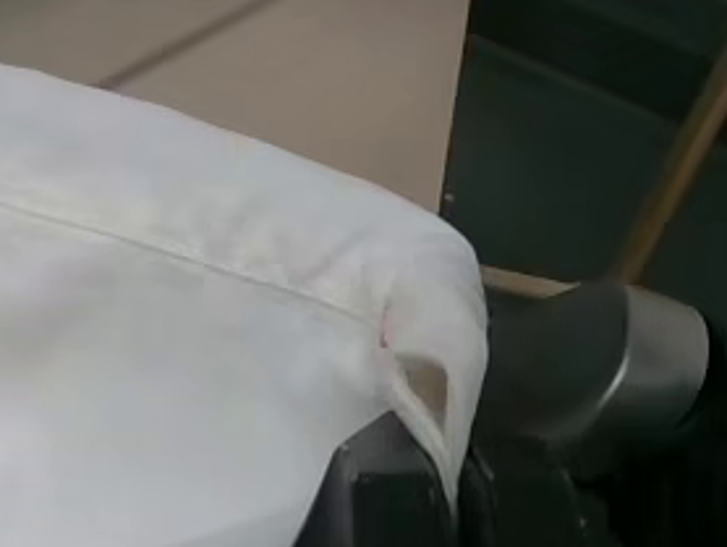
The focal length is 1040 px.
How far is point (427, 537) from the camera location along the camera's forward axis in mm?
69

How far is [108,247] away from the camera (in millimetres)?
110

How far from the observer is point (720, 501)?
36.3cm

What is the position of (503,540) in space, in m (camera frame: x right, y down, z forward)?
(0.010, 0.018, 0.069)

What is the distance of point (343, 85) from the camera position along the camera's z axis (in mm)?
346

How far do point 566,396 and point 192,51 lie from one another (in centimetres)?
21.1

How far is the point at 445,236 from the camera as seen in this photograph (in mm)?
95

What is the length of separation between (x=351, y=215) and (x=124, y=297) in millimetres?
29

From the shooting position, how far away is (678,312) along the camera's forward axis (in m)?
0.441

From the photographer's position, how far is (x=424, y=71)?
357mm

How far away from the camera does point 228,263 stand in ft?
0.344

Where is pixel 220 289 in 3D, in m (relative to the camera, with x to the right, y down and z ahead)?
(-0.015, 0.002, 0.106)

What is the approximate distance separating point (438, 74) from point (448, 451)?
290 millimetres

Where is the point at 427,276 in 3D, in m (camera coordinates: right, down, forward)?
(0.006, 0.000, 0.093)

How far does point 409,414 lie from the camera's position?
0.083m
